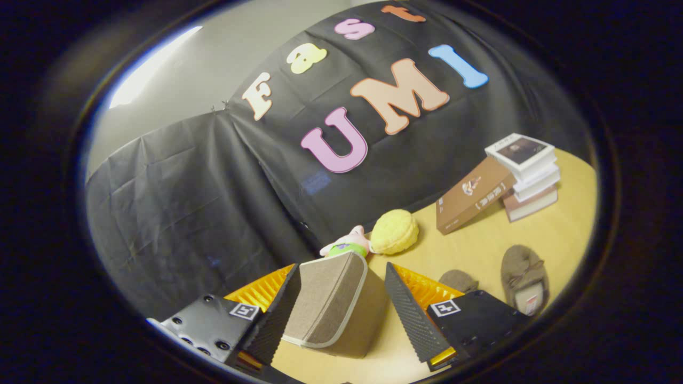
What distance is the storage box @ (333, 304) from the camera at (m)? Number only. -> 0.238
